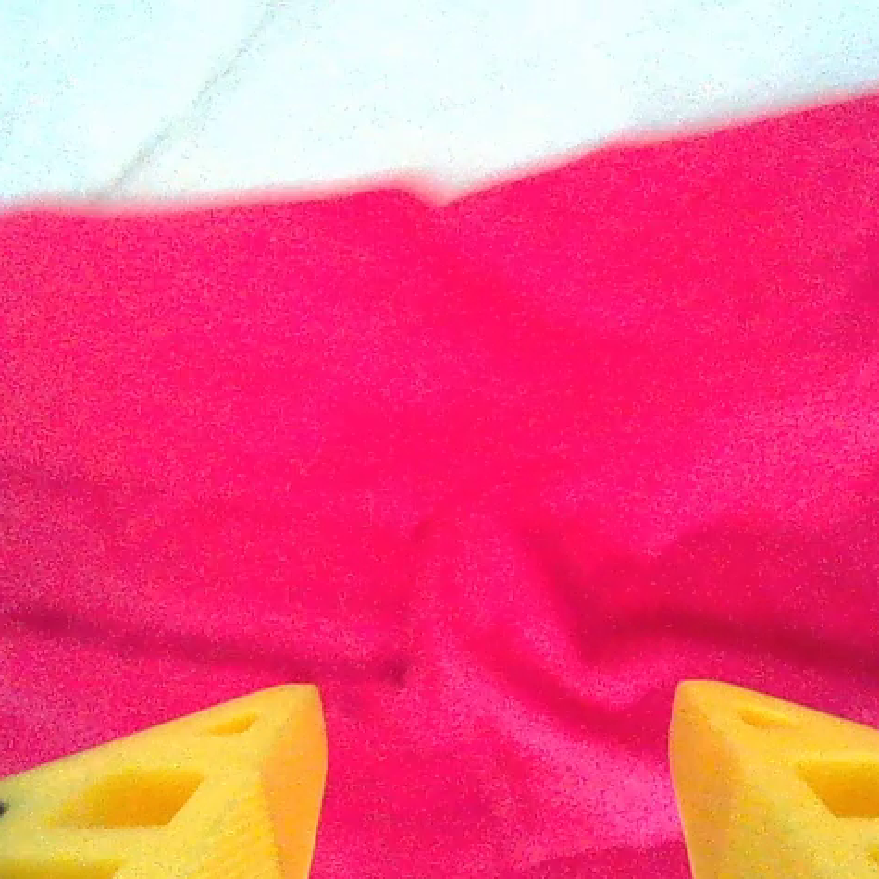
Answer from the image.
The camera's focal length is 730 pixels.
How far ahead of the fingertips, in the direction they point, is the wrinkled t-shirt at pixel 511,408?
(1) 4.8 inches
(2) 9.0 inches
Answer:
(1) 4.8 inches
